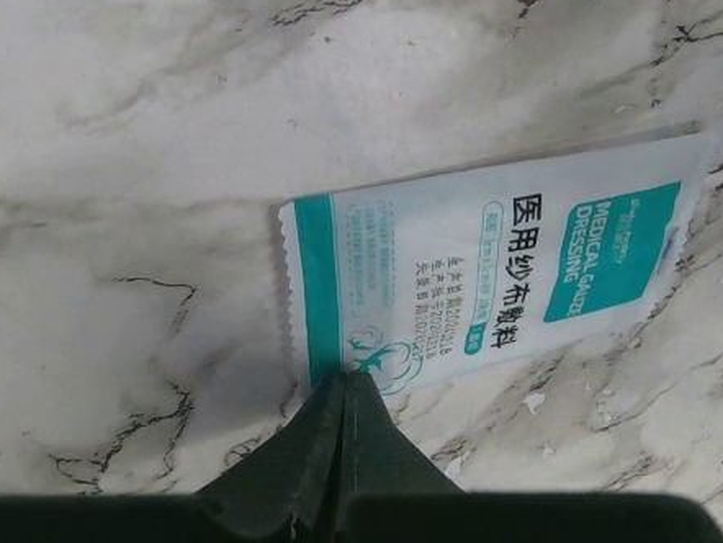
Camera-to-point [53, 192] range? No need to be exact.
It's 106 mm away.
Point [167, 247] — depth? No need to be exact.
Looks like 118 mm.
distance point [36, 311] and point [525, 66]
No need to be exact.
Roughly 103 mm.
What's farther from the viewpoint: point [700, 321] or point [589, 76]?
point [700, 321]
Which is further into the scene, point [67, 18] or point [36, 311]?
Point [36, 311], I'd say.
What is the depth value of point [525, 66]? No need to be exact.
The depth is 127 mm.
Point [700, 321] is how far from point [67, 18]? No need to be exact.
Close to 188 mm.
